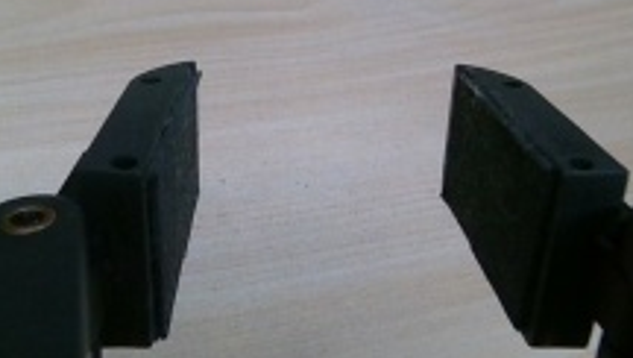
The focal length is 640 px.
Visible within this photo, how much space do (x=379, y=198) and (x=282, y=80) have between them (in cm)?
4.5

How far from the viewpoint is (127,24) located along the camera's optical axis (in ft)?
0.594

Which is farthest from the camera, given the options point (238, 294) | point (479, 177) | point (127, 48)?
point (127, 48)

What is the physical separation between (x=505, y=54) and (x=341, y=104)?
2.73 inches

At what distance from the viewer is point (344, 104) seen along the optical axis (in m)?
0.190

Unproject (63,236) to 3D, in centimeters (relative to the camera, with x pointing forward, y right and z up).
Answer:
(7.0, -2.8, -0.6)

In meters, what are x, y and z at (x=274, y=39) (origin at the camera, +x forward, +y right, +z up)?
(0.194, -0.013, 0.043)

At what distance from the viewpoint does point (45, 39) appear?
0.171 meters

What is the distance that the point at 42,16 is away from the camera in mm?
174

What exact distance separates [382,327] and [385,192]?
38 millimetres

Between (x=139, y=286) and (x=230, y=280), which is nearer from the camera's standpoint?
(x=139, y=286)

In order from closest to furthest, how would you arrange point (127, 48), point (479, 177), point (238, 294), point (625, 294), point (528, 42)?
point (625, 294)
point (479, 177)
point (238, 294)
point (127, 48)
point (528, 42)

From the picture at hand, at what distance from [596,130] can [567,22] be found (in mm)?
50

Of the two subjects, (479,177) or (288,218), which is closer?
(479,177)

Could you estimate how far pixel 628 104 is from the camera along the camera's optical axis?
22.6 cm

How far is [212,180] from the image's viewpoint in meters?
0.165

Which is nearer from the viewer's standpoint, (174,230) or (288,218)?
(174,230)

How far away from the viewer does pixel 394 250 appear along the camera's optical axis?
0.170 m

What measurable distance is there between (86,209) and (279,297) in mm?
83

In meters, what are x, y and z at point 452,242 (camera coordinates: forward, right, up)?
(0.177, 0.037, -0.017)

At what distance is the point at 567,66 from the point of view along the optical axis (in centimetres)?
22.7

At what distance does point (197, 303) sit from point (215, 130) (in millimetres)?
48

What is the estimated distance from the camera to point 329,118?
7.30 inches
